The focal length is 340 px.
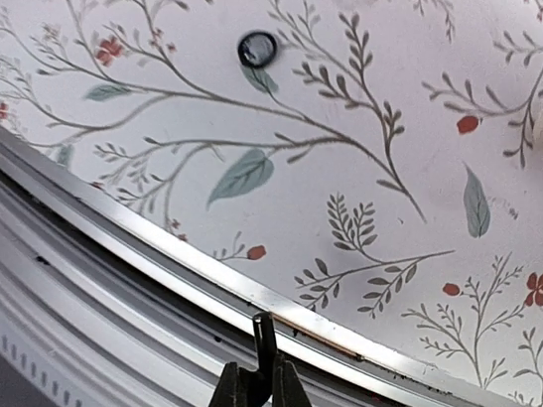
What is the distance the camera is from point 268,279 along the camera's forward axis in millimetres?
143

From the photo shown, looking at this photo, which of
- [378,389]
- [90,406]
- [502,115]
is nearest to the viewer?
[502,115]

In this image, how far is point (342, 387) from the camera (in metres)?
0.150

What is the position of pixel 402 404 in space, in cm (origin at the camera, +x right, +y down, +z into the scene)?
(6.9, 10.4, 14.6)

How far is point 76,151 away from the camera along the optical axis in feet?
0.497

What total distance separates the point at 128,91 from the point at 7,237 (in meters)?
0.129

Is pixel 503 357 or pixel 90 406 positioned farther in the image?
pixel 90 406

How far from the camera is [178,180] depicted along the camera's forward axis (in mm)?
144

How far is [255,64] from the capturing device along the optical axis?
0.128 m

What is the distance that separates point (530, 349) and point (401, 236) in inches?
3.93

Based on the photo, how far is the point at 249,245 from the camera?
5.63 inches

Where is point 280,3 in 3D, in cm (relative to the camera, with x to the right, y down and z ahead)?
(0.5, -8.4, 12.6)

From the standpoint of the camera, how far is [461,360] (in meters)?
0.134

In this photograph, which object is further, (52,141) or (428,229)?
(52,141)

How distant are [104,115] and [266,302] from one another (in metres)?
0.118

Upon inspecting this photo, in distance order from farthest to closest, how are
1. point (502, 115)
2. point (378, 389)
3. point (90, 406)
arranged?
1. point (90, 406)
2. point (378, 389)
3. point (502, 115)

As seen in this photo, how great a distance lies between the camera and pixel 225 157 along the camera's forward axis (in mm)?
139

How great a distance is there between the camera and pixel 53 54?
14.7cm

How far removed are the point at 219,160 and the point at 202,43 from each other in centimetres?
5.3

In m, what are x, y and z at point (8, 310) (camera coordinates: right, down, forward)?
(-0.182, 0.075, 0.178)

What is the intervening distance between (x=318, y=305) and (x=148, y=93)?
121 millimetres

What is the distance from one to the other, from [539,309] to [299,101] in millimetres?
151

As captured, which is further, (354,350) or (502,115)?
(354,350)
